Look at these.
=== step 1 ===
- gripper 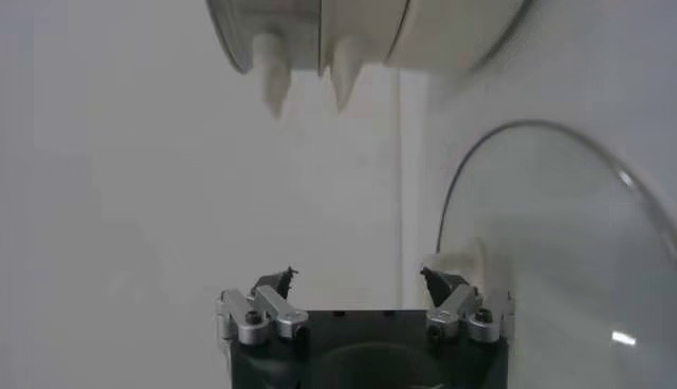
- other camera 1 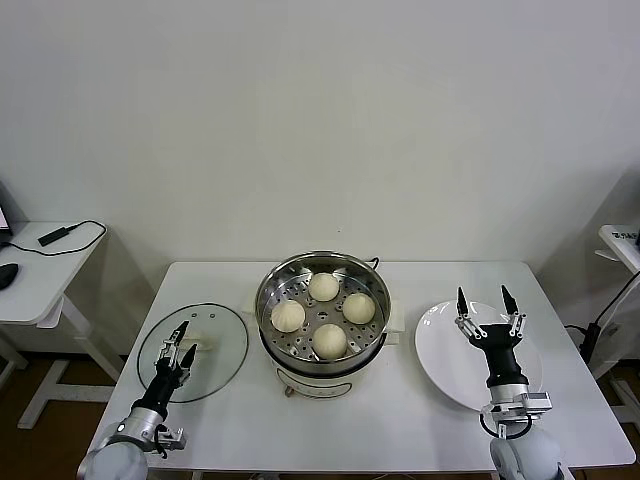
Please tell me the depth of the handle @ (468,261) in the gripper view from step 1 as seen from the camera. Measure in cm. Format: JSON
{"estimate_cm": 34.4}
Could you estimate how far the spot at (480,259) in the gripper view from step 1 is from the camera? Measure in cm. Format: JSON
{"estimate_cm": 31.7}
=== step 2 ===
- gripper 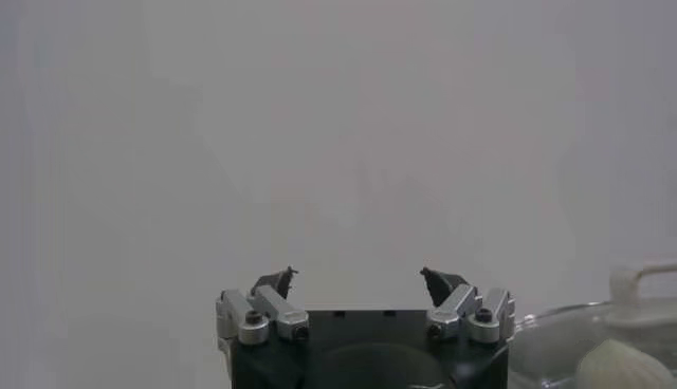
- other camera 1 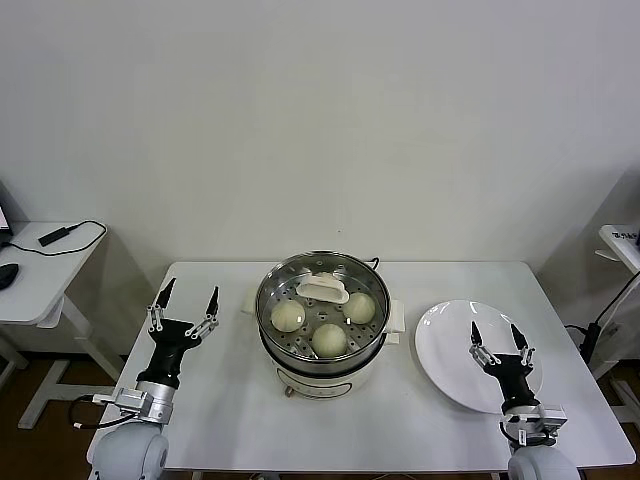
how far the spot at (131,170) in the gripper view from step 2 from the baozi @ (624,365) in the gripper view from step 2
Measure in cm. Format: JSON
{"estimate_cm": 55.6}
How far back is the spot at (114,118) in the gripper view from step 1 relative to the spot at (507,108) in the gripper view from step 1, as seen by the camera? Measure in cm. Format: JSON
{"estimate_cm": 25.4}
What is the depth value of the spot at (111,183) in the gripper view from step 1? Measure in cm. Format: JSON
{"estimate_cm": 51.8}
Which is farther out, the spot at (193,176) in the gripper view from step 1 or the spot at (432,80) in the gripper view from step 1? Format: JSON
{"estimate": "spot at (193,176) in the gripper view from step 1"}
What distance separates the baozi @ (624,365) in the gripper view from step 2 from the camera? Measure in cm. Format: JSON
{"estimate_cm": 31.9}
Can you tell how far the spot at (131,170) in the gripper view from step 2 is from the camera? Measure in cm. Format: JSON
{"estimate_cm": 41.9}
